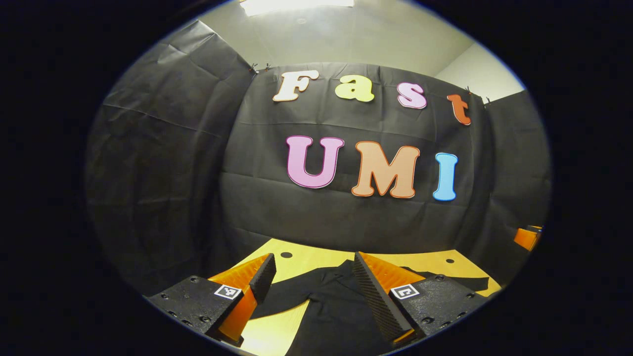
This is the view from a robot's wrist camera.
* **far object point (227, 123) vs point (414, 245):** point (227, 123)
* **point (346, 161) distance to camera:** 743 millimetres
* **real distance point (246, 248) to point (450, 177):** 1256 millimetres
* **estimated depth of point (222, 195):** 831 millimetres
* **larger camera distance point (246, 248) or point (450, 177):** point (246, 248)
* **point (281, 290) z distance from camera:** 349 millimetres
